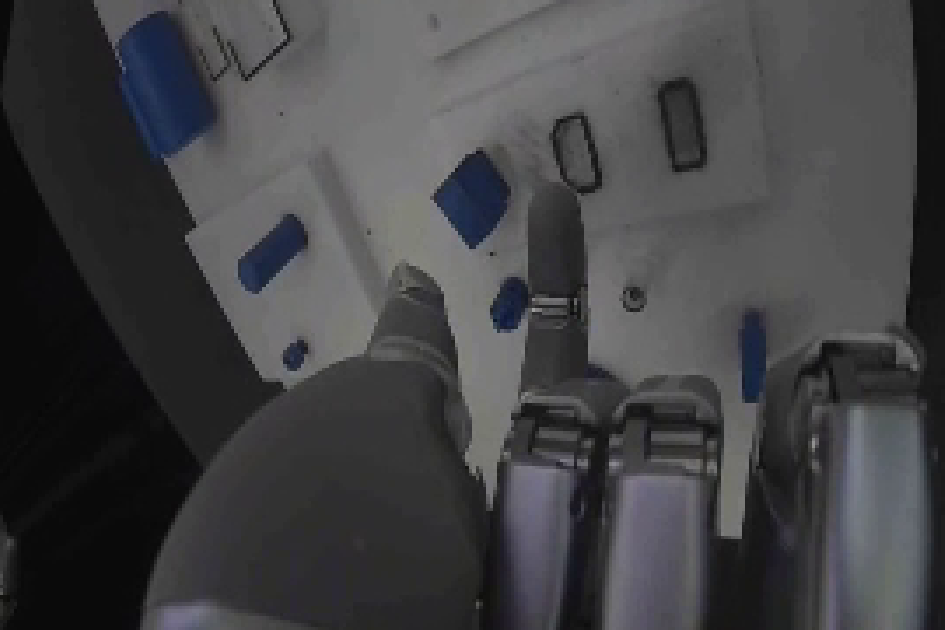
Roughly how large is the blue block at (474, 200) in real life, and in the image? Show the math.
True size: about 2.4 cm
Opposite edges: (452, 223), (499, 176)
Apparent size = sqrt((499 - 452)^2 + (223 - 176)^2) = 66 px
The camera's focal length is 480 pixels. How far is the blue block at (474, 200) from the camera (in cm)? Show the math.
Depth = focal length * true size / apparent size = 480 * 2.4 / 66 = 17.5 cm
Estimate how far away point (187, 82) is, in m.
0.220
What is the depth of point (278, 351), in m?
0.315
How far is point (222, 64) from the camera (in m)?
0.204
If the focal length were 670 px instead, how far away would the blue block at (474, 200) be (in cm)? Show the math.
Depth = focal length * true size / apparent size = 670 * 2.4 / 66 = 24.4 cm
